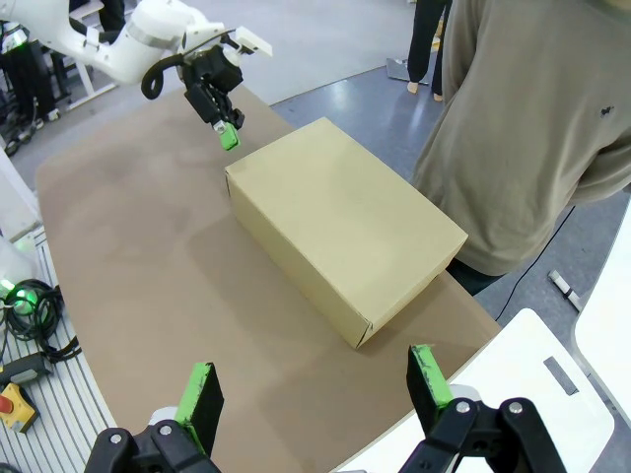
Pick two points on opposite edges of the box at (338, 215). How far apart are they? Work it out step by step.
True size ≈ 23.7 cm
Edge pixels: (282, 268), (389, 168)
Size in the image = sqrt((389 - 282)^2 + (268 - 168)^2) = 146 px
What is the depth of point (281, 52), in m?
2.691
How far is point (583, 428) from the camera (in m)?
0.356
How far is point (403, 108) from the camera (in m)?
2.397
